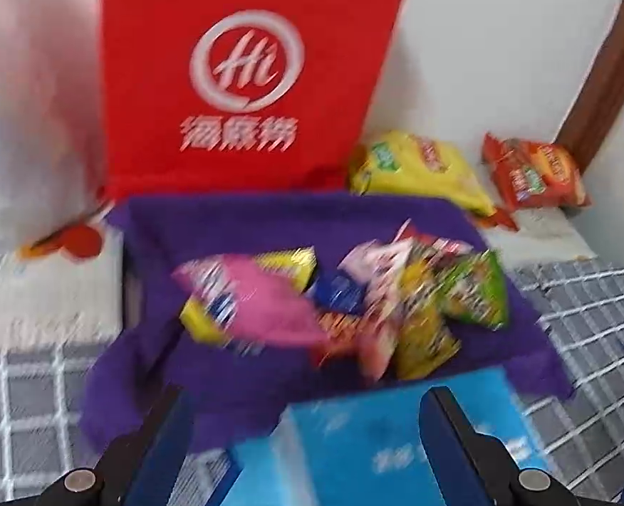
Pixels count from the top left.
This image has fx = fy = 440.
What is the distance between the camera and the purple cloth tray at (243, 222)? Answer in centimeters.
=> 38.8 centimeters
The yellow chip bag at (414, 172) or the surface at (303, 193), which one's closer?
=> the surface at (303, 193)
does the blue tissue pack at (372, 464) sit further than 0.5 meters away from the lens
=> no
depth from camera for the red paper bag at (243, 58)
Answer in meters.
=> 0.311 meters
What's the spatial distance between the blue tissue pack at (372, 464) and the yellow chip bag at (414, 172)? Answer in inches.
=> 13.3 inches
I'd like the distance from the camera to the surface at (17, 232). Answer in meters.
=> 0.310 meters
